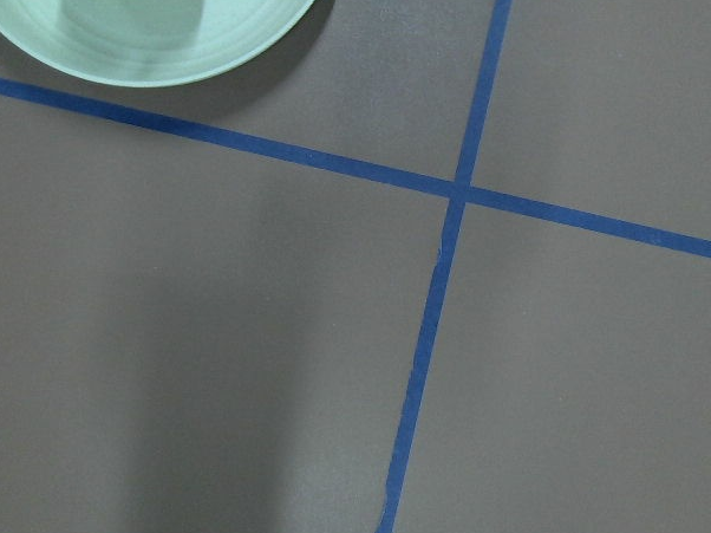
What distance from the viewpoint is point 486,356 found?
1.079 ft

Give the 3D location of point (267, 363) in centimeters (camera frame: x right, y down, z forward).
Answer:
(-5.2, 5.8, 32.4)

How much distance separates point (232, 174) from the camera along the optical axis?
1.064 ft

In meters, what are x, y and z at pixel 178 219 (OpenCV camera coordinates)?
(-0.105, -0.028, 0.323)

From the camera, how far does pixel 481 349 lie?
329mm

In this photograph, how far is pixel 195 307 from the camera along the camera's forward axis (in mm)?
323

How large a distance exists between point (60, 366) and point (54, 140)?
13.4 cm

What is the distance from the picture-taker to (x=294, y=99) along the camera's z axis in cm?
32.6

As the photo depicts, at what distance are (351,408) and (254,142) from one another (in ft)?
0.554

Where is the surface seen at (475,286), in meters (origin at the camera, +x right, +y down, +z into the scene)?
(0.072, 0.012, 0.329)

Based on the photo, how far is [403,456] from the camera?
1.070 feet

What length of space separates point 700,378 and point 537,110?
19.2cm

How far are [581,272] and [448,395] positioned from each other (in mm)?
110

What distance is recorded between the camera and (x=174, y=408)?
322 millimetres

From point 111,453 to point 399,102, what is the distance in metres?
0.270

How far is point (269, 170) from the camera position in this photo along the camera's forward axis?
0.325 m

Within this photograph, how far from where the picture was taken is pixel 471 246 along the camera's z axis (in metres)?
0.329

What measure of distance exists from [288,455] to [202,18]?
0.262 m
